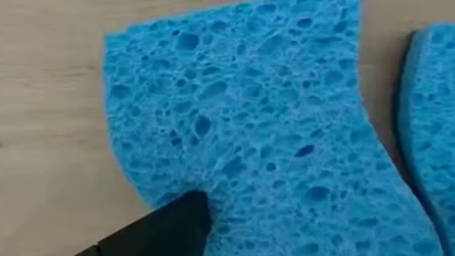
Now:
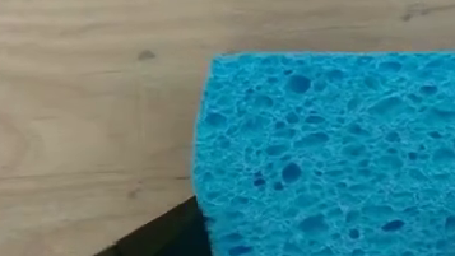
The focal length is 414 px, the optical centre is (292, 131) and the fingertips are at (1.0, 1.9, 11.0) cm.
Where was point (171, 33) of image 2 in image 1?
[20, 125]
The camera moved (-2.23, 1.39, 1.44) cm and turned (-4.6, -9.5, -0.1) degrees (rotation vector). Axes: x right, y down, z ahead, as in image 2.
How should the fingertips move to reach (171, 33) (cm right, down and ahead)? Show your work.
In image 1: (20, 125)
Lens distortion: small
Without the rotation = (20, 125) rotated by (4.6, 9.5, 0.1) degrees = (109, 93)
Parallax in x = 109 - 171 = -62 px
Pixels from centre = 109 - 292 = -183 px
Depth = (focal length * move right - pixels from centre * move ahead) / parallax = (414 * (-2.23) - (-183) * 1.44) / (-62) = (-923.22 - (-263.52)) / (-62) = -659.7 / (-62) = 10.6 cm
Right of the camera = (x - centre x) * depth / focal length = (171 - 292) * 10.6 / 414 = -3.1 cm
Down from the camera = (y - centre y) * depth / focal length = (33 - 131) * 10.6 / 414 = -2.5 cm
From the fingertips = (right, down, depth) - fingertips = (-3.1, -2.5, 10.6) - (1.0, 1.9, 11.0) = (-4.1, -4.4, -0.4) cm
If I closed now, would that point be between the fingertips? no
